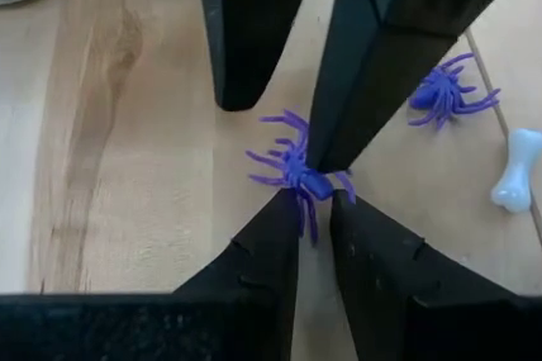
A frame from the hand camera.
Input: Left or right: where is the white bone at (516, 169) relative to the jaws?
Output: Right.
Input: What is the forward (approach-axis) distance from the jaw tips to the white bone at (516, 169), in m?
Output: Approx. 0.005 m.
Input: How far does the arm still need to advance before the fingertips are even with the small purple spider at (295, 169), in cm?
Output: Approx. 0.9 cm.
